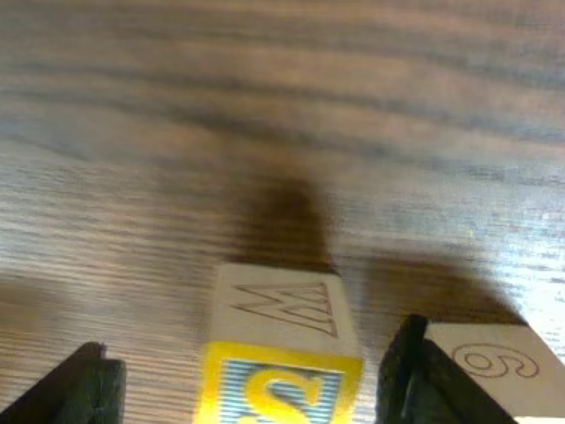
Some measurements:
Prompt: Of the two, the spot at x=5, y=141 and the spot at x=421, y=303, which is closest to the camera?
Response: the spot at x=5, y=141

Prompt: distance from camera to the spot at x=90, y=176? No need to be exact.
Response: 4 inches

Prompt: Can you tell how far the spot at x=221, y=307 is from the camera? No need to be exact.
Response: 4 inches

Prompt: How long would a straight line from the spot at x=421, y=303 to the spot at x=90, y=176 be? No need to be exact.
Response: 3 inches

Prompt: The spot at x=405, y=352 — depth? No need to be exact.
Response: 4 inches

